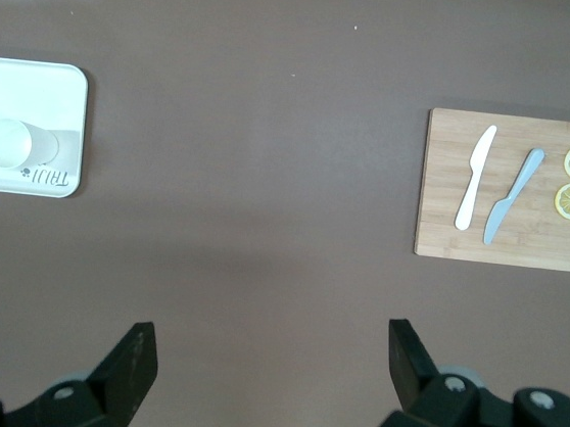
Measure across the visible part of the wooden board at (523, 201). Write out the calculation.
Physical size ~ 23.6 cm
Opposite edges: (517, 264), (532, 118)
Size in pixels = sqrt((532 - 517)**2 + (264 - 118)**2) = 147 px
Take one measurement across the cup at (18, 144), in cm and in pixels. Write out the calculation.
Physical size ~ 7.0 cm
Opposite edges: (18, 121), (18, 167)
Size in pixels = 167 - 121 = 46 px
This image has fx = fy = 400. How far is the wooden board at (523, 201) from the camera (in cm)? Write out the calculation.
Depth = focal length * physical size / size in pixels = 400 * 23.6 / 147 = 64.2 cm
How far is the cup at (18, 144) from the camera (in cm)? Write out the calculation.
Depth = focal length * physical size / size in pixels = 400 * 7.0 / 46 = 60.9 cm
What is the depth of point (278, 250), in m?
0.656
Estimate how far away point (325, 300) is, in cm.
65.6
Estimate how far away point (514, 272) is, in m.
0.647
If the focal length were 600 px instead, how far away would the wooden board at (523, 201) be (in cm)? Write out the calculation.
Depth = focal length * physical size / size in pixels = 600 * 23.6 / 147 = 96.3 cm
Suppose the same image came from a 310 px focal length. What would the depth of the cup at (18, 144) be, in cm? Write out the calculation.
Depth = focal length * physical size / size in pixels = 310 * 7.0 / 46 = 47.2 cm
